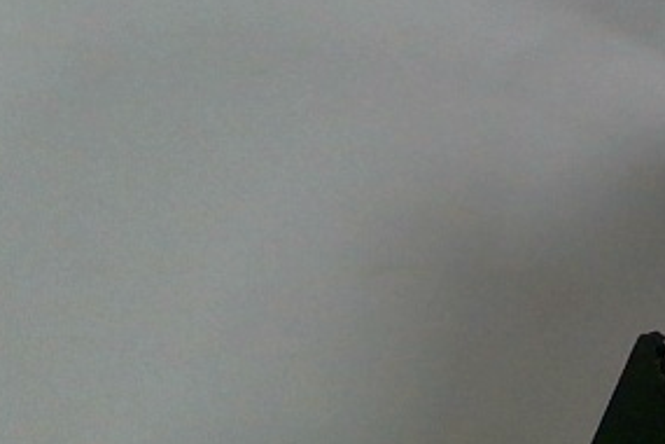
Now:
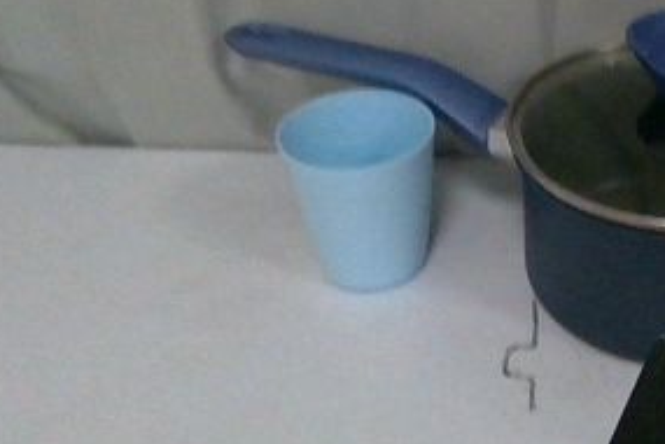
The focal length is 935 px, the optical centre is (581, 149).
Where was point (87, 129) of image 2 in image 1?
out of view
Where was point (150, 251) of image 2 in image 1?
out of view
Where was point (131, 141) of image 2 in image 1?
out of view
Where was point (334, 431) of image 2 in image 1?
out of view
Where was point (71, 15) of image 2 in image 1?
out of view
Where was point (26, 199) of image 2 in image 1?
out of view
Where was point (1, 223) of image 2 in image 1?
out of view
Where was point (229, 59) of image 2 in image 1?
out of view
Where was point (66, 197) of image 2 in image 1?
out of view
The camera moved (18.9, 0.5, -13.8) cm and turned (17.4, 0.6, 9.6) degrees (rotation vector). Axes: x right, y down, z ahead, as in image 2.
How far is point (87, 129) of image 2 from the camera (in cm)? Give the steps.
Match in image 1: out of view, so can't triangulate
Depth ≈ 58.6 cm
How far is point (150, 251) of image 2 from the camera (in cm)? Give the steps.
Match in image 1: out of view, so can't triangulate
Depth ≈ 51.3 cm
